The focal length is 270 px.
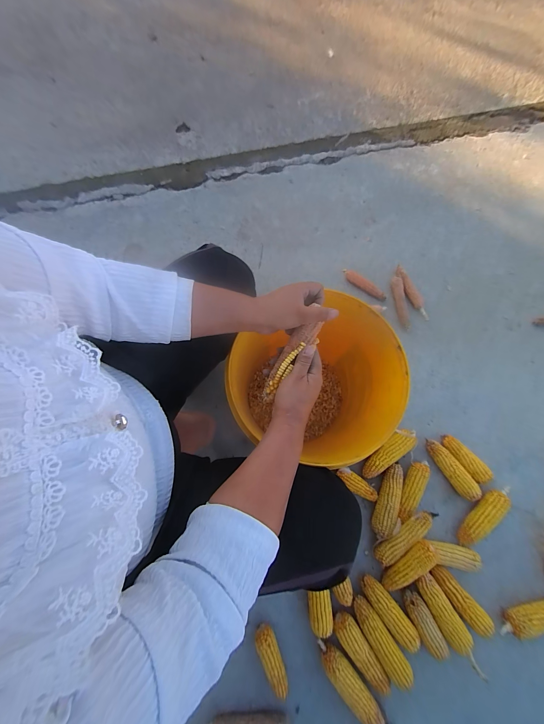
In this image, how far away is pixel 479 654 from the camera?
0.683 metres

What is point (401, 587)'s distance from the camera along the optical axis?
2.008 feet

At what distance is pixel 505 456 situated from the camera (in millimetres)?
744

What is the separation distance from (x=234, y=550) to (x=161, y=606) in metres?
0.070

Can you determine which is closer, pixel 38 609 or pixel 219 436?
pixel 38 609

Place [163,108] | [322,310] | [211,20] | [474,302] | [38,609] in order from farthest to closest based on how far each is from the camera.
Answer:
[211,20]
[163,108]
[474,302]
[322,310]
[38,609]

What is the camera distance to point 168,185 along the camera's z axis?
0.908m

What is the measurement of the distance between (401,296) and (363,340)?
40.0cm

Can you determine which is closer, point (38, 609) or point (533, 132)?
point (38, 609)

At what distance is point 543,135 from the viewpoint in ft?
3.367

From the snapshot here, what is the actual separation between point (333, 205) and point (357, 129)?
14.46 inches

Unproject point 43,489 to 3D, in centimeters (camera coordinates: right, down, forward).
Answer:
(-14.9, 8.3, 17.6)

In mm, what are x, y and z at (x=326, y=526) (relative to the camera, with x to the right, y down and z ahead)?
(71, 215, 352)

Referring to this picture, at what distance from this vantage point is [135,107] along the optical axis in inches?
38.90

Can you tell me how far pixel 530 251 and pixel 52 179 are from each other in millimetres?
1653

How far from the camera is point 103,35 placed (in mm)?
1032

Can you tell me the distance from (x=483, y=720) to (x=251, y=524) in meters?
0.926

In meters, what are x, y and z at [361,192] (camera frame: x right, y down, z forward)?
(0.318, -0.598, 0.935)

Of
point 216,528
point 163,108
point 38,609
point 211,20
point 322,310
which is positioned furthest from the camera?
point 211,20

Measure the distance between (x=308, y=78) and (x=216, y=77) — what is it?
0.357 meters

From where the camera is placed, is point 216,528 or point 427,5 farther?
point 427,5

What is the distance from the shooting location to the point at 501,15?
3.747 ft

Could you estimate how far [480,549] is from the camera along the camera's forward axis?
699mm
